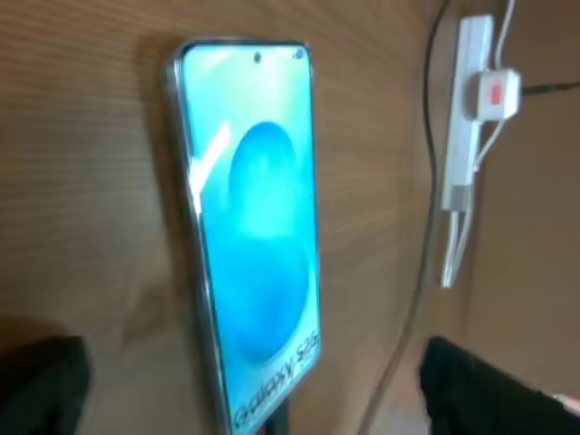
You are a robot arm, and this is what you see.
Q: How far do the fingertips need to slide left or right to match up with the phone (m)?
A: Left 0.004 m
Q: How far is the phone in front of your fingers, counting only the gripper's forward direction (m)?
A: 0.057 m
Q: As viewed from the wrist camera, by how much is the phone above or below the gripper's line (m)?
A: Up 0.058 m
